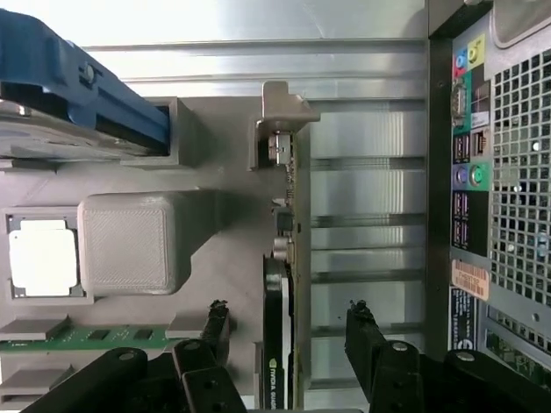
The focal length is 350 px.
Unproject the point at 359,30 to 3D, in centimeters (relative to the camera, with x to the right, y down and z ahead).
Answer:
(5.6, -11.9, 23.2)

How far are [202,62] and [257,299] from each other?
0.545 feet

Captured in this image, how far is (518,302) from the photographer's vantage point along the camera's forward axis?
16.7 centimetres

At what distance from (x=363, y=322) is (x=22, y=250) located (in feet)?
0.699

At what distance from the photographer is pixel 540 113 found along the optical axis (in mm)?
151

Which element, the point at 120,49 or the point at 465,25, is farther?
the point at 120,49

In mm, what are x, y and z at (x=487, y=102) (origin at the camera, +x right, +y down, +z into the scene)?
(114, -56, 186)

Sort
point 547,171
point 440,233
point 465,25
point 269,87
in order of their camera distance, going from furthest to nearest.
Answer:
point 440,233
point 465,25
point 547,171
point 269,87

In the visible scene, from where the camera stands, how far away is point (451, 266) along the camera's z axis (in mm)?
226

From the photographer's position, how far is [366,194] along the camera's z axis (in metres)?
0.240

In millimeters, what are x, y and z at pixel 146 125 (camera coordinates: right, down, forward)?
(-61, -38, 164)

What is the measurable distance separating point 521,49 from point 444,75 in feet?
0.192

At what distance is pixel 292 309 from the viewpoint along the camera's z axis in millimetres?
163

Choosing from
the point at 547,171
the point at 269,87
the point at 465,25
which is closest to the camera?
the point at 269,87

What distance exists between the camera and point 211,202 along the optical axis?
217mm

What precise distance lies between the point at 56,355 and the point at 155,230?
210mm

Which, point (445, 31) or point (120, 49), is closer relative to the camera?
point (445, 31)

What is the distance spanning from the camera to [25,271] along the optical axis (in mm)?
217

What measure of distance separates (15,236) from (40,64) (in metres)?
0.181

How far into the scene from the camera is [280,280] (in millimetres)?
163

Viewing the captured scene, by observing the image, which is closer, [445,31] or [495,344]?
[445,31]

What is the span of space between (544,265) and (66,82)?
0.194 m

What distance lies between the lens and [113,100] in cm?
12.7
